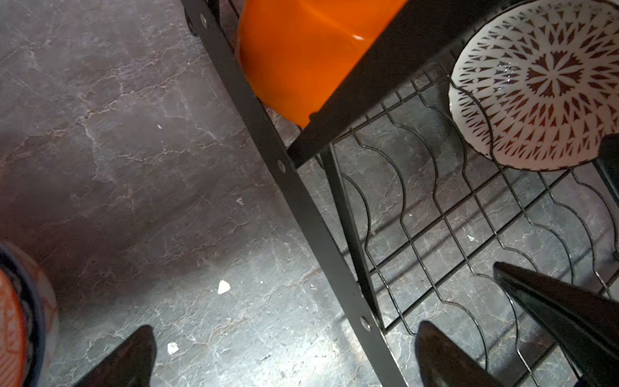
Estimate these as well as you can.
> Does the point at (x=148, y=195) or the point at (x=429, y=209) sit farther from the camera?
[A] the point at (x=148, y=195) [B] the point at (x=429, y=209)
B
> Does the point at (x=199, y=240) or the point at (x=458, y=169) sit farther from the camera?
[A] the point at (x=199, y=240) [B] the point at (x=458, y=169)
B
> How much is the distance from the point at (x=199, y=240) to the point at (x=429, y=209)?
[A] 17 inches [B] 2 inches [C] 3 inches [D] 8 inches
D
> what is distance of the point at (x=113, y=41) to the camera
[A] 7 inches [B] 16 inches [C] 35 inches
A
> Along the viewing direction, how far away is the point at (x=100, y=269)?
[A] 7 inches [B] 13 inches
A
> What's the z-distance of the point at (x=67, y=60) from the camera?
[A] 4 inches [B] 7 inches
B
